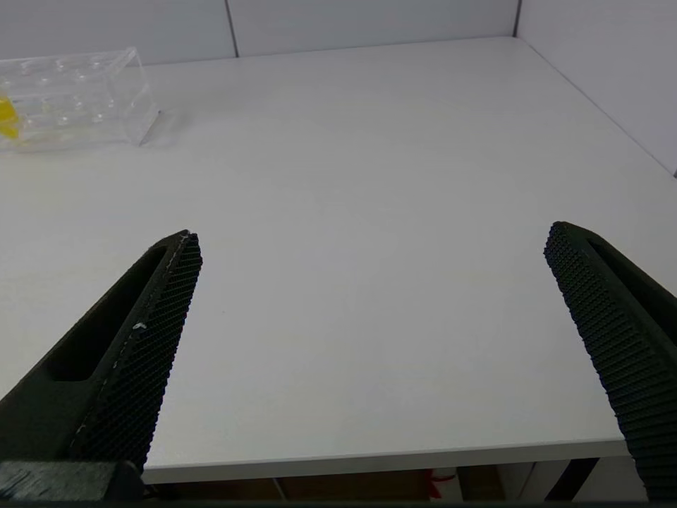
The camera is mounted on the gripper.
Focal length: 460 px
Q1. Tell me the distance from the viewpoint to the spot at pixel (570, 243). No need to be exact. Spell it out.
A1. eleven centimetres

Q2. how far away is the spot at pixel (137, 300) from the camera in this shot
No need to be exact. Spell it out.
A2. nine centimetres

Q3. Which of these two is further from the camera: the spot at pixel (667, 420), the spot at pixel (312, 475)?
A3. the spot at pixel (312, 475)

